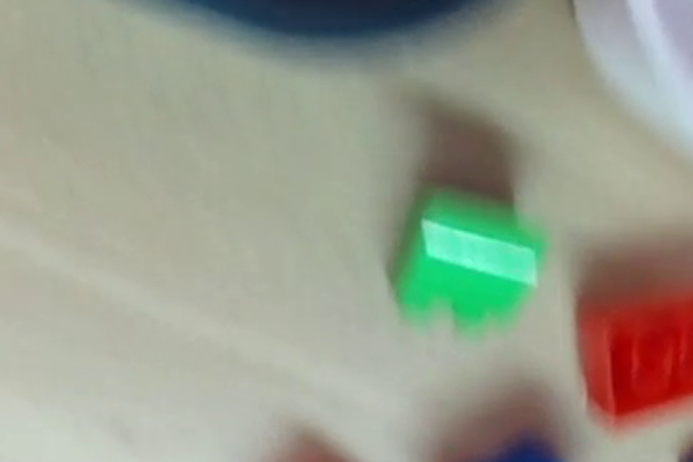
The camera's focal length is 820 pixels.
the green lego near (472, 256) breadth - 0.035 meters
